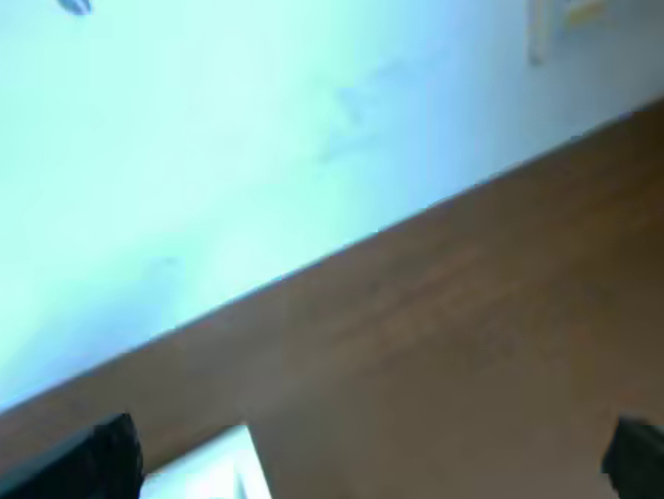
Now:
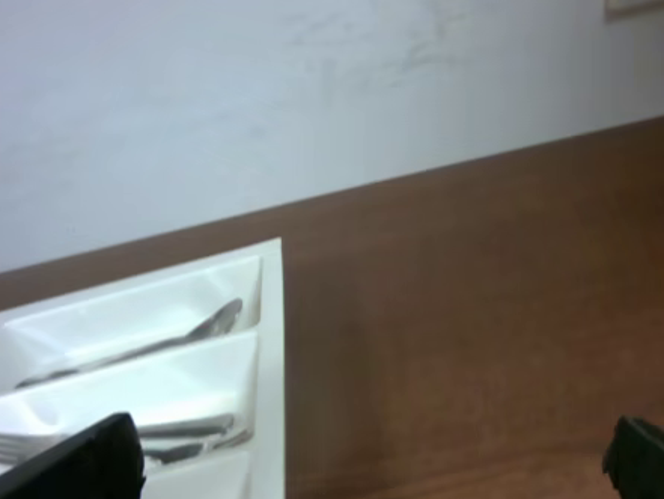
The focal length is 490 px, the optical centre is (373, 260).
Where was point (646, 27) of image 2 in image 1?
[570, 59]
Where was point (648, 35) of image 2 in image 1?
[571, 65]
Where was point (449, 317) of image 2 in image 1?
[444, 474]
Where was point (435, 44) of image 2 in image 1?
[356, 125]
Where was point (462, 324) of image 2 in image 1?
[459, 483]
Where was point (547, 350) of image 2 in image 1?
out of view
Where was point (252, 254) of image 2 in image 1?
[229, 448]
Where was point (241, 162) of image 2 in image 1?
[164, 283]
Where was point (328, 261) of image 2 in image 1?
[301, 402]
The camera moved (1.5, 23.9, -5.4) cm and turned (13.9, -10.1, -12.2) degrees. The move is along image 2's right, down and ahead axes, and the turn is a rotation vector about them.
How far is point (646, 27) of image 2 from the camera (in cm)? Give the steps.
In image 1: (570, 59)
Lens distortion: small
Without the rotation = (570, 59) rotated by (-13.9, 10.1, 12.2) degrees = (692, 230)
Parallax in y = 230 - 27 = 203 px
Pixels from centre = 230 - 260 = -30 px
Depth = (focal length * move down - pixels from centre * move ahead) / parallax = (490 * 23.9 - (-30) * (-5.4)) / 203 = (11711 - 162) / 203 = 11549 / 203 = 56.9 cm
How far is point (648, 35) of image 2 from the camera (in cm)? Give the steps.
In image 1: (571, 65)
Lens distortion: small
Without the rotation = (571, 65) rotated by (-13.9, 10.1, 12.2) degrees = (692, 237)
Parallax in y = 237 - 35 = 202 px
Pixels from centre = 237 - 260 = -23 px
Depth = (focal length * move down - pixels from centre * move ahead) / parallax = (490 * 23.9 - (-23) * (-5.4)) / 202 = (11711 - 124.2) / 202 = 11586.8 / 202 = 57.4 cm
